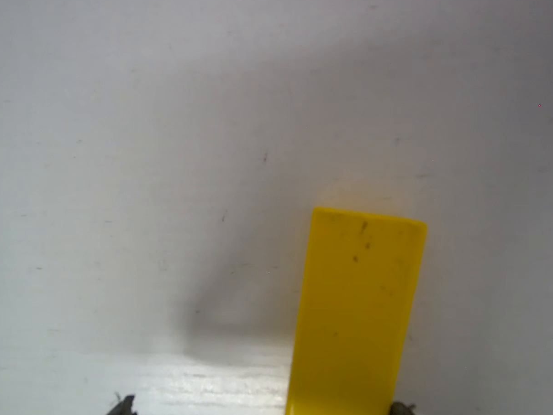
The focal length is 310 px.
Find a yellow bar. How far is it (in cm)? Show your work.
Position in the image: (365, 250)
Endpoints: (293, 358), (396, 374)
Span in pixels = √((396 - 293)² + (374 - 358)²) = 104 px
Physical span ≈ 3.0 cm
Depth = focal length × physical span / span in pixels = 310 × 3.0 / 104 = 8.9 cm
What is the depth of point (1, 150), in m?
0.114
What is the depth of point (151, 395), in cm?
12.2
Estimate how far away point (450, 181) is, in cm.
9.3
